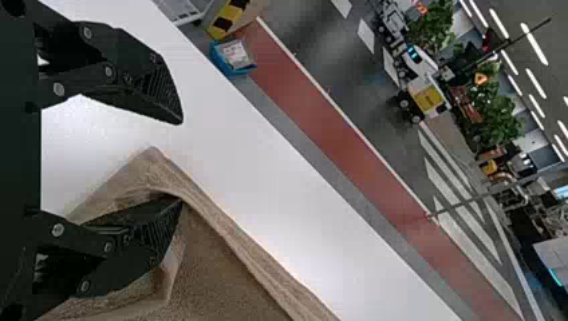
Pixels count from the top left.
Give an estimate of the distance between pixel x=370, y=46 and pixel x=452, y=306. Answer in m. Round it. Use a full sentence. A string stretched from pixel x=370, y=46 to pixel x=452, y=306 would measure 5.3 m.
Give an estimate of the distance between pixel x=375, y=190 and pixel x=414, y=230. Answer in m. Round it. Use a full sentence. A string stretched from pixel x=375, y=190 to pixel x=414, y=230 would measure 0.6 m.
Give an estimate of the distance between pixel x=304, y=84 and pixel x=174, y=12. Answer in m. Round it. Use a full sentence. A string stretched from pixel x=304, y=84 to pixel x=174, y=12 would measure 1.3 m.
Between pixel x=370, y=46 and pixel x=251, y=191, which is further from where the shot was taken? Use a full sentence. Seen from the camera, of pixel x=251, y=191 and pixel x=370, y=46 the further one is pixel x=370, y=46.
Range to pixel x=414, y=230 (m)? Round it. Use a full sentence. Judging by eye, pixel x=414, y=230 is 2.8 m from the camera.
Can you tell how far pixel x=452, y=306 is from the camera (m)? Round it. Use a full sentence. The z-distance from the camera to pixel x=452, y=306 is 2.5 m.
